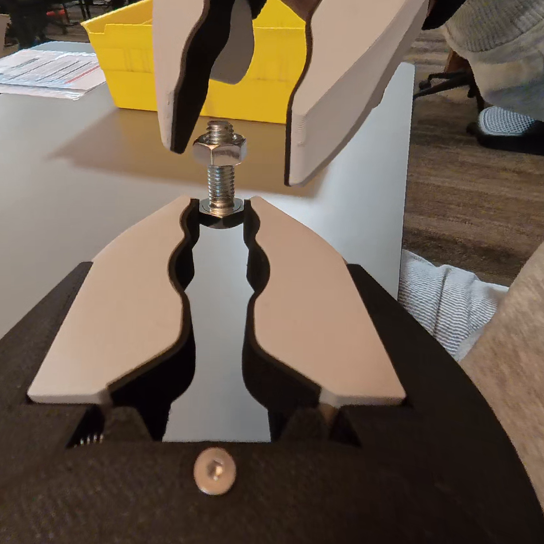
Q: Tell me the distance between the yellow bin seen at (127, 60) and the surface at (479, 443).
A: ~455 mm
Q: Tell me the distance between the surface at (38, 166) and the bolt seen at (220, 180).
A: ~319 mm
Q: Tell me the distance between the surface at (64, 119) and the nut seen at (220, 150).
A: ~422 mm
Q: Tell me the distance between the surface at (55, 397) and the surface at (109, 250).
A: ~43 mm
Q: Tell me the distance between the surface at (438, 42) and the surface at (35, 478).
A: ~3966 mm
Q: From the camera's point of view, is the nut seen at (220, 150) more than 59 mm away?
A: Yes
